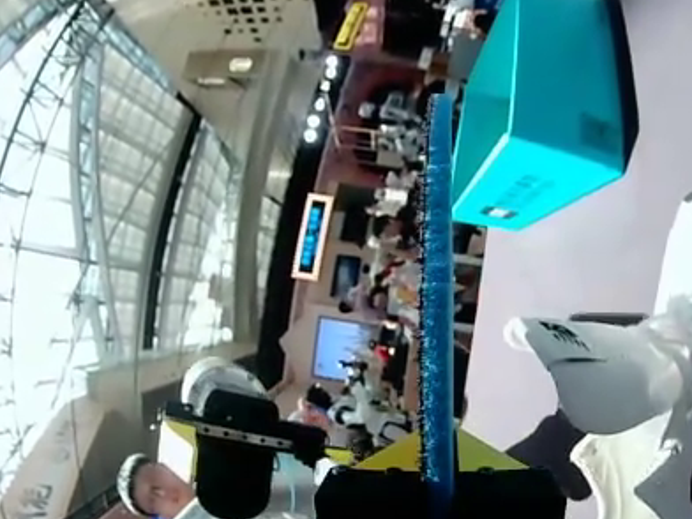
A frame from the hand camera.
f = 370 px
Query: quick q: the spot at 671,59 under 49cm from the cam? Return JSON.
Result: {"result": true}
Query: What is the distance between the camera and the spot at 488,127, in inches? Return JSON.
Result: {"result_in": 27.4}
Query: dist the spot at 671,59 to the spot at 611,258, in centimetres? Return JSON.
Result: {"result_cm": 23.3}
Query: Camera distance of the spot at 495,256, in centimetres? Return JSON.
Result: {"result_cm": 78.7}
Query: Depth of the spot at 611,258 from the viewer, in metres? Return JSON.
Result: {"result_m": 0.321}
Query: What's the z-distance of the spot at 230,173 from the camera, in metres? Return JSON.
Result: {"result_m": 6.517}
